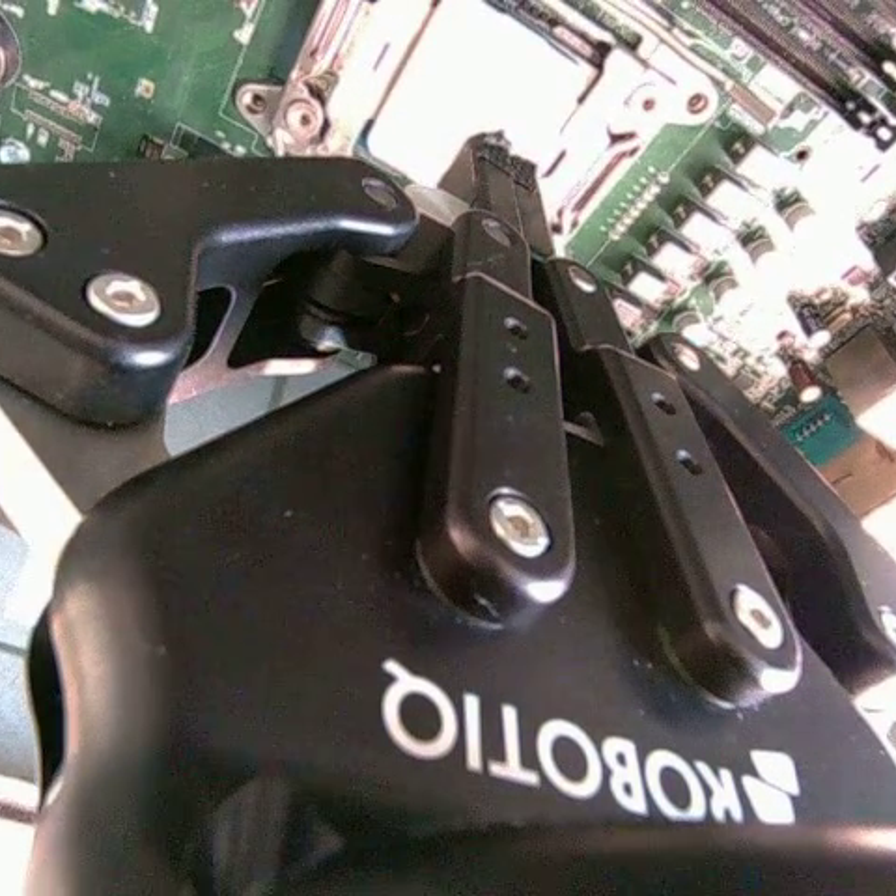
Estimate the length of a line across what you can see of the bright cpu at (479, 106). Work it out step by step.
Real size ≈ 4.1 cm
Edge pixels: (406, 66), (556, 149)
Size in pixels = sqrt((556 - 406)^2 + (149 - 66)^2) = 171 px
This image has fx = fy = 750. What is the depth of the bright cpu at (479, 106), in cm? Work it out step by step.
Distance from the camera = focal length * real size / size in pixels = 750 * 4.1 / 171 = 18.0 cm
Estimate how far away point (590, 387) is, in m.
0.099
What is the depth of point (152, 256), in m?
0.078
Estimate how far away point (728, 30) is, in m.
0.165
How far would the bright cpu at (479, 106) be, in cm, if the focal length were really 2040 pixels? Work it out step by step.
Distance from the camera = focal length * real size / size in pixels = 2040 * 4.1 / 171 = 48.9 cm
